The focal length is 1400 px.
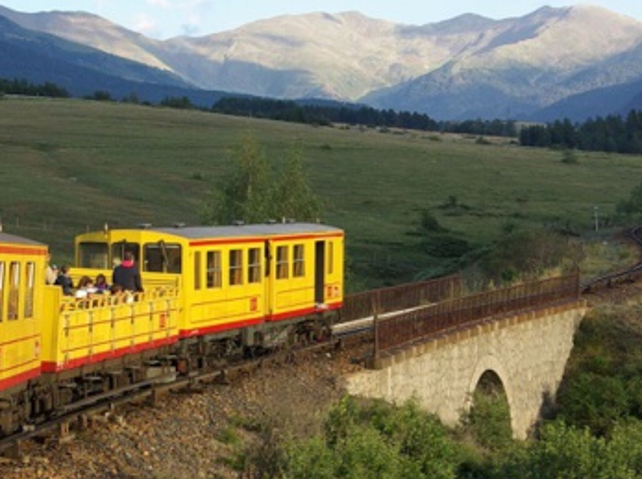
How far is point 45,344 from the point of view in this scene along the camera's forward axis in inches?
772

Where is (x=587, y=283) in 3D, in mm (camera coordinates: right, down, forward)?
(8895, 1494, 47483)

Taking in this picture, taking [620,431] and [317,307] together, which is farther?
[317,307]

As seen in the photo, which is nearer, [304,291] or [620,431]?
[620,431]

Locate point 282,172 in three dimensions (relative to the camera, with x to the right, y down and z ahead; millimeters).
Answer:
(-1514, -2590, 54495)

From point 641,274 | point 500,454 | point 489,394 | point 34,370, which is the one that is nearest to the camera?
point 34,370

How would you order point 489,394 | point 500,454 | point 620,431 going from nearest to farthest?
point 620,431, point 500,454, point 489,394

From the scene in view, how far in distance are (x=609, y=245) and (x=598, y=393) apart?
24.4 metres

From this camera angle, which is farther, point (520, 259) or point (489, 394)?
point (520, 259)

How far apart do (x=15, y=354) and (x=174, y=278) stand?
786 centimetres

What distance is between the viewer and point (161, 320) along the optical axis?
24.4 m

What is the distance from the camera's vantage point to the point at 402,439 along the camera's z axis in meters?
21.9

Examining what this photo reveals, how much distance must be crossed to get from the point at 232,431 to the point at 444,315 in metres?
14.1

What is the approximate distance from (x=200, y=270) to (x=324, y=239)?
22.5 feet

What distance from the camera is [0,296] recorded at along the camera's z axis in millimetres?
16923

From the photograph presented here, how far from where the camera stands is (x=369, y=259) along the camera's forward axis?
6667 centimetres

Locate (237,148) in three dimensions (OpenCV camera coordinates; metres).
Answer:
(-3.22, -3.51, 54.15)

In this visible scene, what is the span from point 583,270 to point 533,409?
13.9m

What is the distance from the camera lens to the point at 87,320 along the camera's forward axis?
20747mm

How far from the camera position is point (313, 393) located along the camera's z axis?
2588 centimetres

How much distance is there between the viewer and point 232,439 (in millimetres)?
20773

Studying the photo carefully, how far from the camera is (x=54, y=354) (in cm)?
1956

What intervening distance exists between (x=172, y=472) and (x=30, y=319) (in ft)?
9.31
